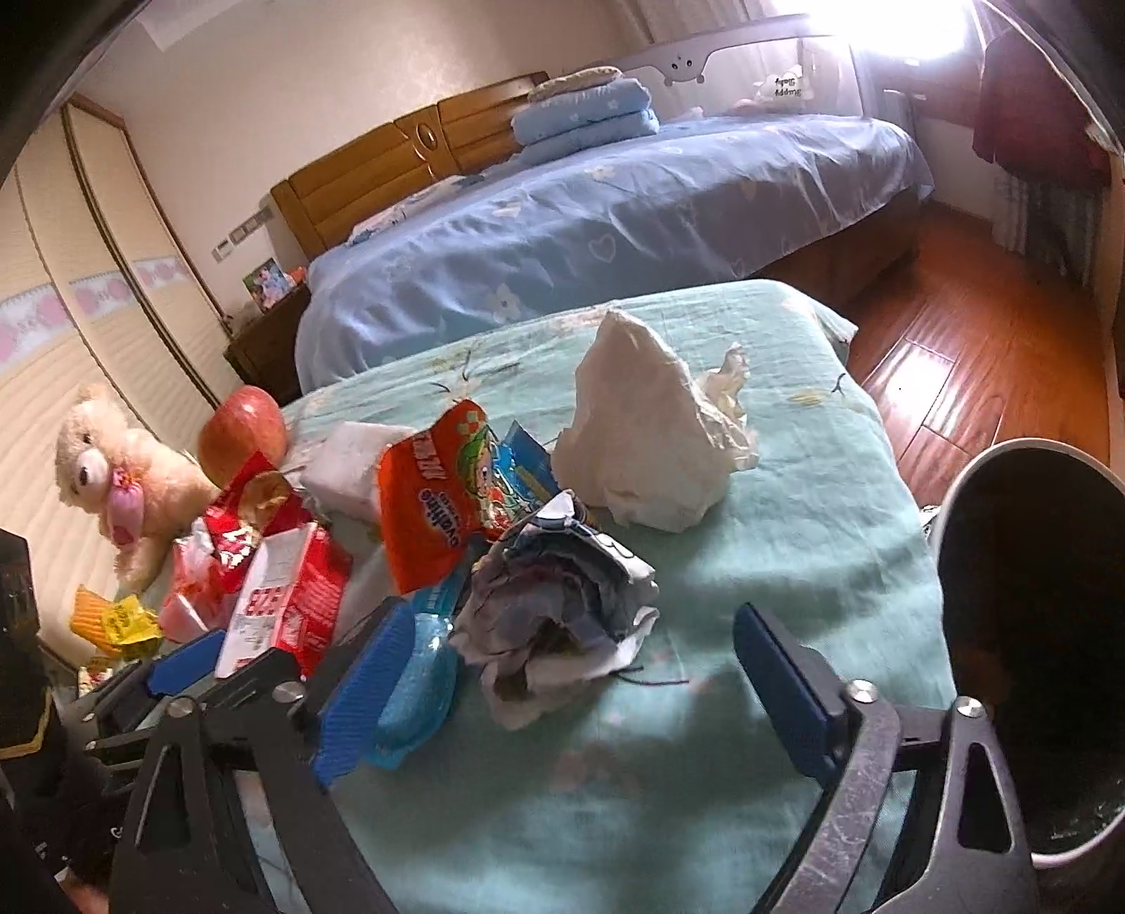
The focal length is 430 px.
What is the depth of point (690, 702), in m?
0.11
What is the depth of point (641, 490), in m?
0.14
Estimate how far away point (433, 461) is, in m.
0.16
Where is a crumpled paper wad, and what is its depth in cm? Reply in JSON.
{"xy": [562, 619], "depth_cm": 10.5}
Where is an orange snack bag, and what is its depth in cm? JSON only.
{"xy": [443, 499], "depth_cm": 15.9}
